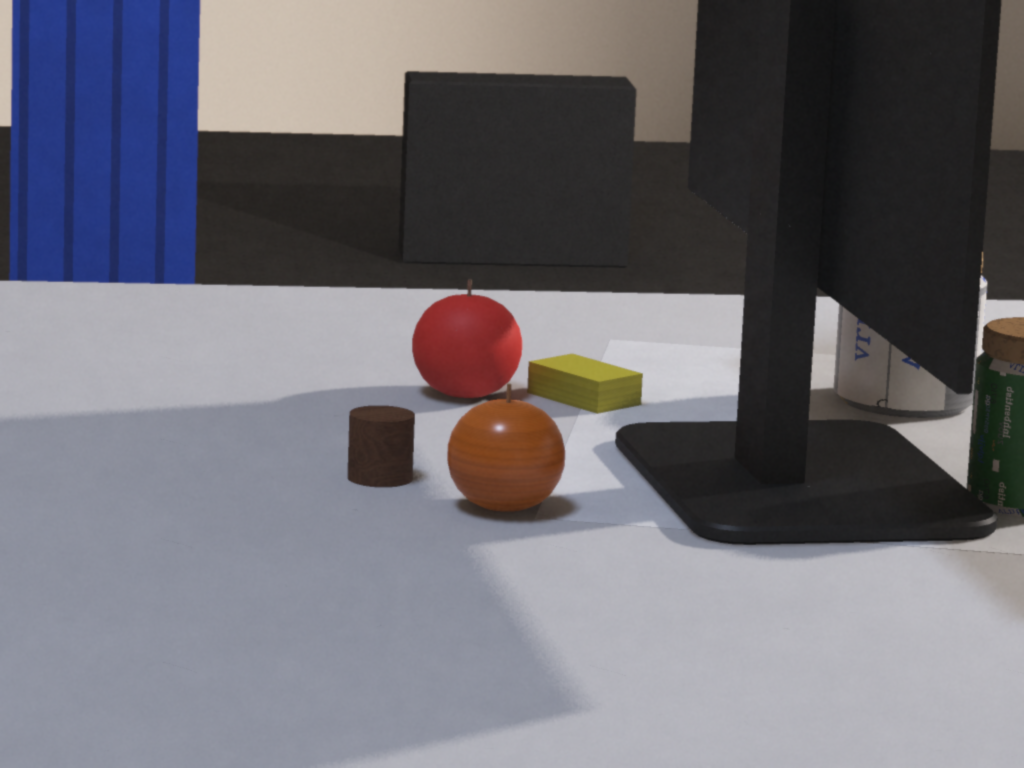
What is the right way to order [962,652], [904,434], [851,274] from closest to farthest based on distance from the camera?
[962,652]
[851,274]
[904,434]

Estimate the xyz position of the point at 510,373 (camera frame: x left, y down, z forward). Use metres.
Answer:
(0.001, -0.006, 2.148)

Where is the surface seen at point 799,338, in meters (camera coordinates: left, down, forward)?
(-0.157, -0.025, 1.944)

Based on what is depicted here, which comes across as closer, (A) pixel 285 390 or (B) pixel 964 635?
(B) pixel 964 635

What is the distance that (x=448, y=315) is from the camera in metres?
2.135

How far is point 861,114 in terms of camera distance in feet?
6.115

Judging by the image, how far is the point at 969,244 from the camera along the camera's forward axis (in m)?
1.705

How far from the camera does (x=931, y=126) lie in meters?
1.755

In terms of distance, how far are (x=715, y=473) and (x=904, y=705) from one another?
0.360 metres

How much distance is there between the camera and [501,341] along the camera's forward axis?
2135 millimetres

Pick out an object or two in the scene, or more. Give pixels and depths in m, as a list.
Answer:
- block [585,383]: 2.140 m

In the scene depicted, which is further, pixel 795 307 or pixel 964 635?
pixel 795 307

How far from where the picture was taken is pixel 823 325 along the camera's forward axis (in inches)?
94.25

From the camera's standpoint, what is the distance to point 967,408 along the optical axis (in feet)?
7.158

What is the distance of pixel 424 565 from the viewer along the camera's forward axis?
1821 millimetres

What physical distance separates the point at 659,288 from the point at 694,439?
330.7cm

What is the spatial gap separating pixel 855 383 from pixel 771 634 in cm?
45.5

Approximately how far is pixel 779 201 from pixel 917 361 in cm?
17.7
